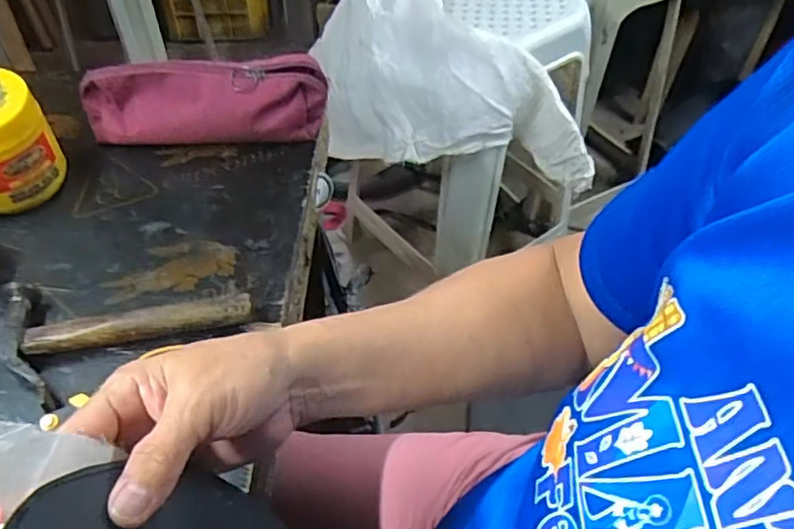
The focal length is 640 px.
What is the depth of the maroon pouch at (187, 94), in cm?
60.2
